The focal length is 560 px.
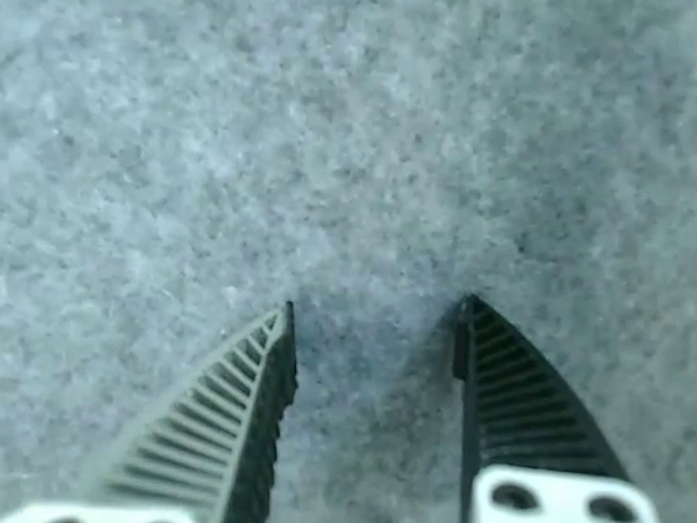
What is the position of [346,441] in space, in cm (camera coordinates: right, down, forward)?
(0.0, 4.3, 13.4)

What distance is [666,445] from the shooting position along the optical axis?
0.138 m

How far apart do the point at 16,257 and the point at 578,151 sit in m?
0.120

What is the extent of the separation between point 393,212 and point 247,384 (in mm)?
46

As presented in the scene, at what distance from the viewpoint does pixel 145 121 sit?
0.373 feet

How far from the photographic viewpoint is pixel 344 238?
120 millimetres

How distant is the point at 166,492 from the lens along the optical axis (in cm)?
7.8

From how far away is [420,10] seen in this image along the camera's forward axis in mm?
108

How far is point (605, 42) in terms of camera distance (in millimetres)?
110

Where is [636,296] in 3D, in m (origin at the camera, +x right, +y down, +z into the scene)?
(0.065, 0.008, 0.126)

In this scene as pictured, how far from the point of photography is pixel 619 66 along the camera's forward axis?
111mm

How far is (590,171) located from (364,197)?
4.8cm

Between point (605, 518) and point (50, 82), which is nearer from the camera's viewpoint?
point (605, 518)

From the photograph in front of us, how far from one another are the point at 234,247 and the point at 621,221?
8.3 centimetres

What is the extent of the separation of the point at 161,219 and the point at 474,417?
7.4cm

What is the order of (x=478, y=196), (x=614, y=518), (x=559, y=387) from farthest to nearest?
(x=478, y=196) > (x=559, y=387) > (x=614, y=518)

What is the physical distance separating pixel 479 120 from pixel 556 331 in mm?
51

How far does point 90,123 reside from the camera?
4.48 inches

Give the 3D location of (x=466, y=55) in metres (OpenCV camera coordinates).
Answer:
(0.023, -0.041, 0.110)

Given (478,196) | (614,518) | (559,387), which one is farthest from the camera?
(478,196)

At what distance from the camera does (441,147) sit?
0.378ft

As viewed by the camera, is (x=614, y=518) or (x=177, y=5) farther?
(x=177, y=5)

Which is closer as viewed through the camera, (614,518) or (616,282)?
(614,518)
